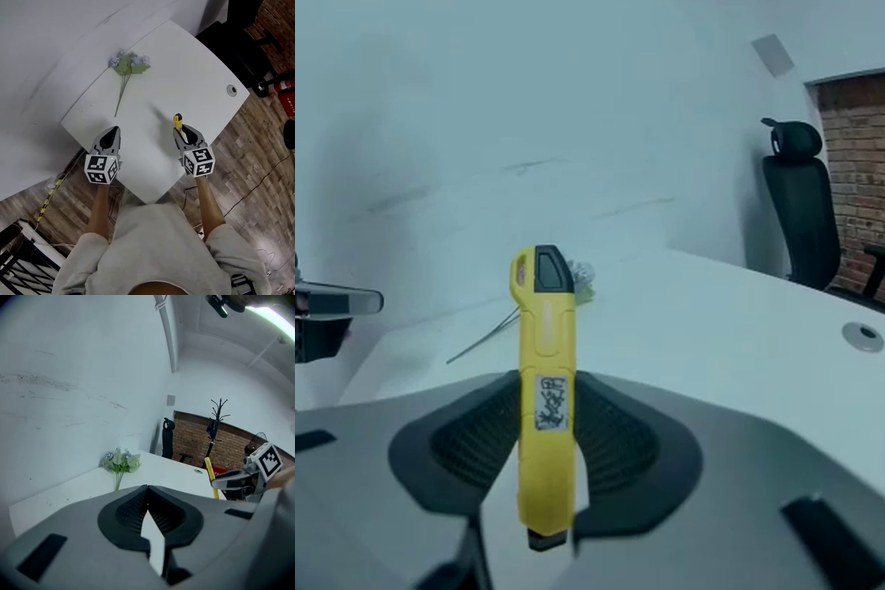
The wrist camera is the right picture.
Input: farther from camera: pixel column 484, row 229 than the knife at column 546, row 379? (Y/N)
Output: Y
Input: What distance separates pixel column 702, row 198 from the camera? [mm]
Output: 681 millimetres from the camera.
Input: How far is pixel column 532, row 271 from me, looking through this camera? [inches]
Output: 4.4 inches, roughly.
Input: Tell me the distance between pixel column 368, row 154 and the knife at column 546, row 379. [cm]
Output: I get 57.7 centimetres.
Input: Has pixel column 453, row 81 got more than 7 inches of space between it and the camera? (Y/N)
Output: Y
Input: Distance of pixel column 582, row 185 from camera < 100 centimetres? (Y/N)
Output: Y
